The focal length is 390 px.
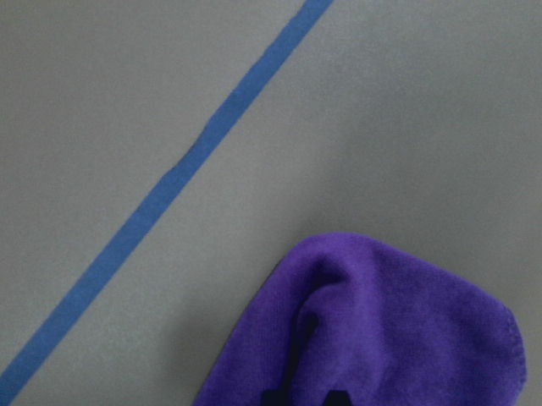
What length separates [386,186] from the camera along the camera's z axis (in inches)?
7.38

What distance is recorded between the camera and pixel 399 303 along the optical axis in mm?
174

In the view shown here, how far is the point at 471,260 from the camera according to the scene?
192mm

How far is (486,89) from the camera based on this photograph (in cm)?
19.8

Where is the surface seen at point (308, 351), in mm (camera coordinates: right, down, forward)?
(15, 60, 156)

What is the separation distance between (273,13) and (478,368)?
0.614 ft

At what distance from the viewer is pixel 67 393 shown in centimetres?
16.2

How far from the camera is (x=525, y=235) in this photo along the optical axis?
0.645ft

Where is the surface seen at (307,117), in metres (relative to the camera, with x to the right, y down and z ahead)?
(0.017, -0.040, 0.184)

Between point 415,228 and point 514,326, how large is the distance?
0.060 meters

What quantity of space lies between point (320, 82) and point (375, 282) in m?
0.096

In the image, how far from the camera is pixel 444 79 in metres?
0.195

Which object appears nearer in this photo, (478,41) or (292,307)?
(292,307)

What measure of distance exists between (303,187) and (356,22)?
0.279 ft

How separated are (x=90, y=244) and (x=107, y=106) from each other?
0.196ft

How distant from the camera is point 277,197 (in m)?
0.180

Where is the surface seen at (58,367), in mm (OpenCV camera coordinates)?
(-89, 69, 162)

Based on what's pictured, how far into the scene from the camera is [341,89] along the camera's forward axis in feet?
0.613

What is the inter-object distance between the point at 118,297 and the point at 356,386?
0.107 m

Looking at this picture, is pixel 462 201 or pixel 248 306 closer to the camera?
pixel 248 306

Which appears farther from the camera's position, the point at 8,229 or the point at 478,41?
the point at 478,41
